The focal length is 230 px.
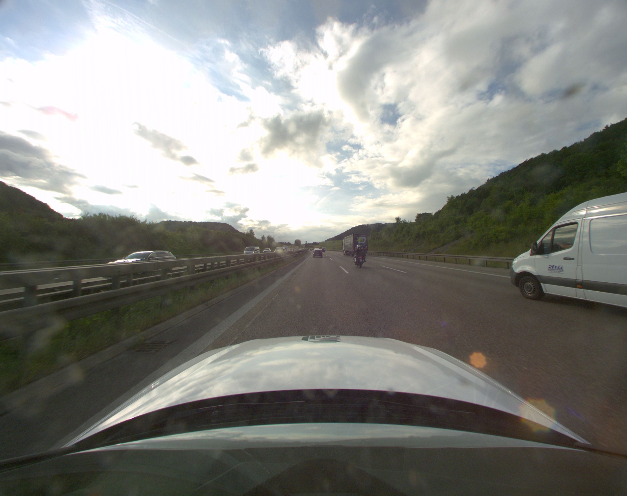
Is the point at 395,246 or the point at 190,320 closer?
the point at 190,320

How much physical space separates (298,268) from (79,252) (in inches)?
920

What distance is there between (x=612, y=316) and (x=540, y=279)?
1547 millimetres

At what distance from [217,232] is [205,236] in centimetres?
893

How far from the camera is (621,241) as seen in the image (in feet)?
15.0

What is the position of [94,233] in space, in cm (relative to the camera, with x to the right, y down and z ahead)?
(-2574, -147, 2699)

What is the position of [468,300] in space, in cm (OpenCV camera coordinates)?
(424, 148, 658)

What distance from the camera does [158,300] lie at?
18.7 ft

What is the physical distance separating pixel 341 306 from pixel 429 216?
2294 inches

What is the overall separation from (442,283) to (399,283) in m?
1.68

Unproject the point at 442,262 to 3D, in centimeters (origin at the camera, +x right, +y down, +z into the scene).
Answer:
(1148, 146, 2167)

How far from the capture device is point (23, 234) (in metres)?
21.1

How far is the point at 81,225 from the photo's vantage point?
25.7 metres

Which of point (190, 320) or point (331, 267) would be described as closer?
point (190, 320)

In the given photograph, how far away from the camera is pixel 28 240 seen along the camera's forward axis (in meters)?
18.7

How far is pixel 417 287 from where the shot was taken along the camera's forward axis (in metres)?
8.87

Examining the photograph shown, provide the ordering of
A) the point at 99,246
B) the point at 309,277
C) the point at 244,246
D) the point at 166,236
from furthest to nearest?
the point at 244,246 → the point at 166,236 → the point at 99,246 → the point at 309,277

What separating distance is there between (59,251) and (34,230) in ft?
8.03

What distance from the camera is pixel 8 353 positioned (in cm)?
278

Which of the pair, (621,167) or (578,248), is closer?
(578,248)

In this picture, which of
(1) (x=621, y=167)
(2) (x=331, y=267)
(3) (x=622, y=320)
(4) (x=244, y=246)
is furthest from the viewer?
(4) (x=244, y=246)

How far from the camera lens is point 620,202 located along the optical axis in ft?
15.5

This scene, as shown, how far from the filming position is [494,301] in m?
6.36
